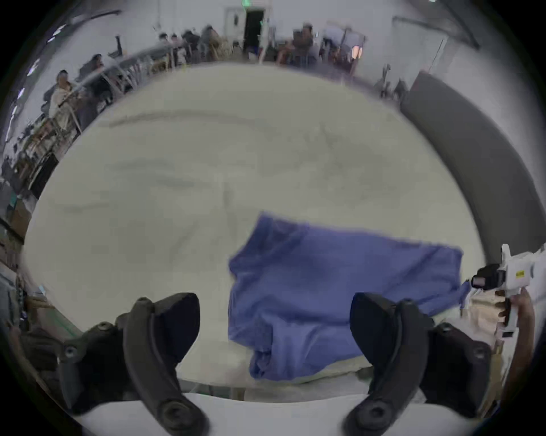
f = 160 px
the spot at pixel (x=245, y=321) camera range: 169 millimeters.
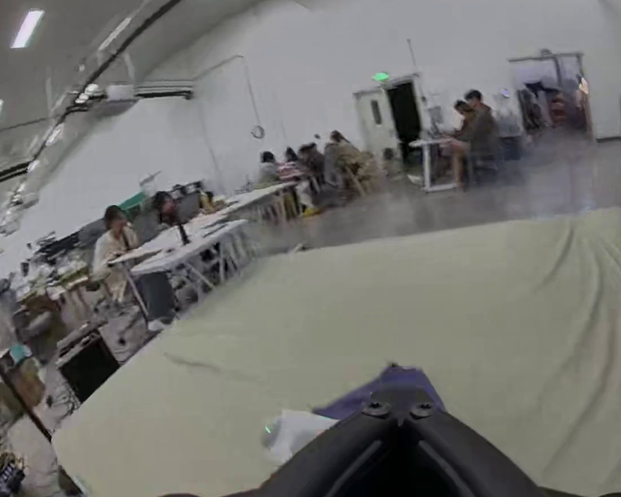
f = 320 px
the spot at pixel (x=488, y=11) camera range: 4814 millimeters.
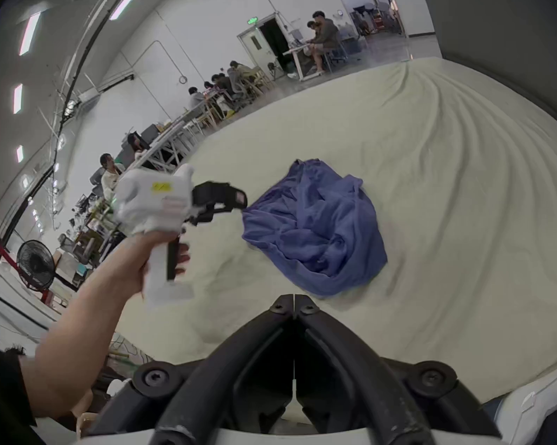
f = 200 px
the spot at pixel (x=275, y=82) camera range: 4986 millimeters.
